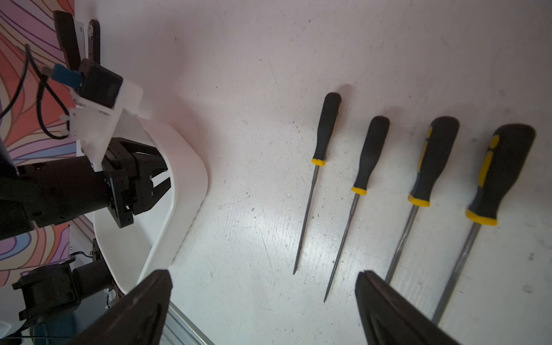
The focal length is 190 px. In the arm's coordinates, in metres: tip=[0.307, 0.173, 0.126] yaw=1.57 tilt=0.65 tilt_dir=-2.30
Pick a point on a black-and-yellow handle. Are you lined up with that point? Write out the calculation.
Black-and-yellow handle: pixel (445, 125)
Going straight down, the gripper lands at: (325, 220)
Offset right in the picture ≈ 0.086 m
Offset up in the picture ≈ 0.080 m
Picture right, in the arm's axes = (cos(yaw), sin(yaw)) = (cos(1.57), sin(1.57)) = (0.001, 1.000)
Picture up, in the arm's axes = (-sin(yaw), cos(yaw)) = (-1.000, 0.001)
Move = offset right × picture right + offset up × picture up = 0.086 × (0.001, 1.000) + 0.080 × (-1.000, 0.001) = (-0.080, 0.086) m
Goal = tip + move = (0.307, 0.173) + (-0.080, 0.086) = (0.227, 0.259) m
Length of the move = √((-0.080)² + 0.086²) = 0.117 m
Lined up (within 0.02 m)? 0.117 ≥ 0.02, so no
